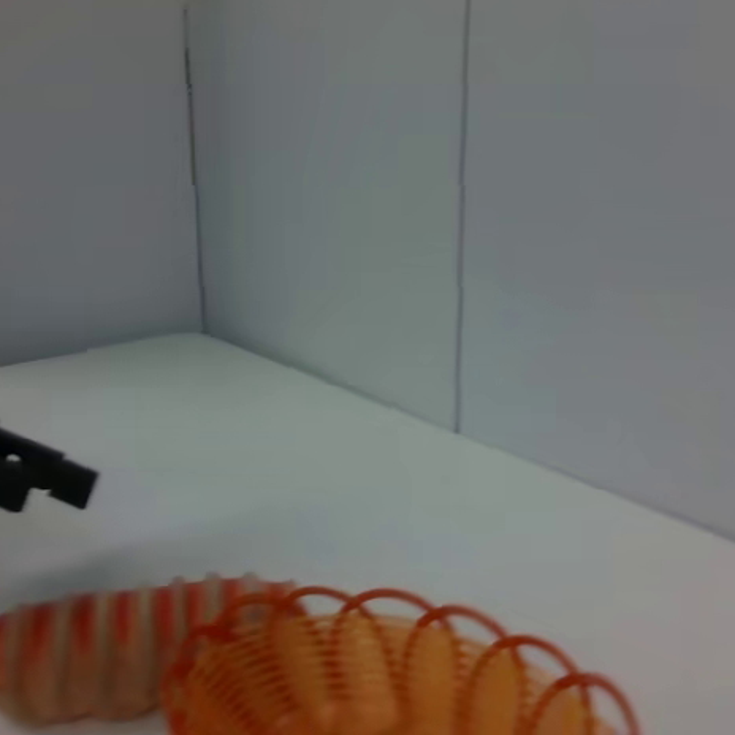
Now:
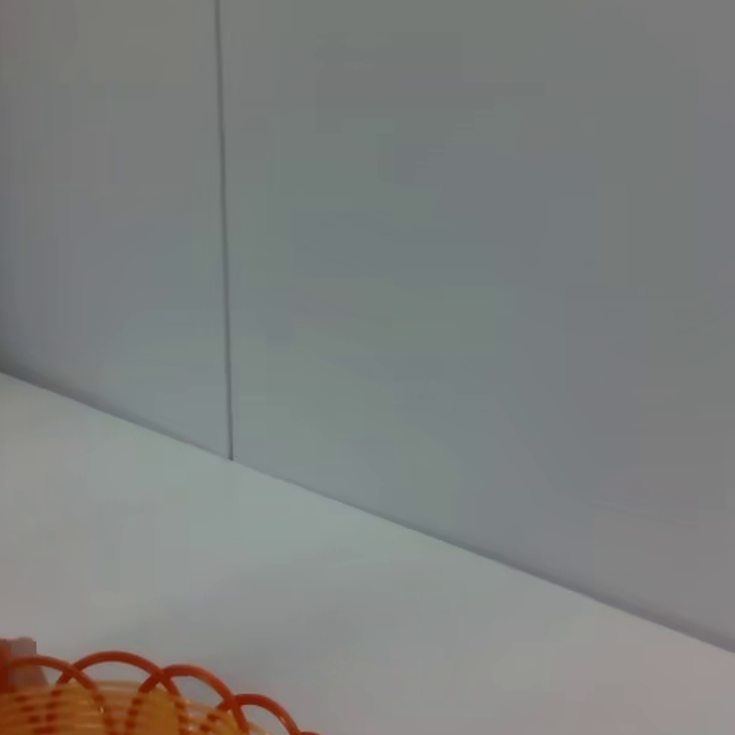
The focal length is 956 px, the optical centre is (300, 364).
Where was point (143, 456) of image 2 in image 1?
[371, 427]
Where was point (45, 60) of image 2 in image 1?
[286, 49]
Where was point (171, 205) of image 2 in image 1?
[407, 185]
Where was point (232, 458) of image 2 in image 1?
[459, 431]
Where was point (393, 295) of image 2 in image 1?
[643, 274]
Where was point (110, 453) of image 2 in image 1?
[339, 423]
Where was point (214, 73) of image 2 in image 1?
[460, 56]
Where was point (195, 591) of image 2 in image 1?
[439, 554]
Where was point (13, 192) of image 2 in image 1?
[248, 175]
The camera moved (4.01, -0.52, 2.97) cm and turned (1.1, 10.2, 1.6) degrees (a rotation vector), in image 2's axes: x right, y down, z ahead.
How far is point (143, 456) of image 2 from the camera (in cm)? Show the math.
Match in image 1: (371, 427)
Lens distortion: small
Corrected for the turn = (371, 427) rotated by (-1.1, -10.2, -1.6) degrees = (202, 446)
Shift in x = 202 - 143 = 59 px
Pixels from centre = 202 - 300 = -98 px
Depth = (focal length * move right - pixels from centre * move ahead) / shift = (956 * 4.01 - (-98) * 2.97) / 59 = (3833.56 - (-291.06)) / 59 = 4124.62 / 59 = 69.9 cm
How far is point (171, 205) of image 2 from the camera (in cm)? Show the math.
Match in image 1: (407, 185)
Lens distortion: small
Corrected for the turn = (407, 185) rotated by (-1.1, -10.2, -1.6) degrees = (231, 204)
Shift in x = 231 - 171 = 60 px
Pixels from centre = 231 - 300 = -69 px
Depth = (focal length * move right - pixels from centre * move ahead) / shift = (956 * 4.01 - (-69) * 2.97) / 60 = (3833.56 - (-204.93)) / 60 = 4038.49 / 60 = 67.3 cm
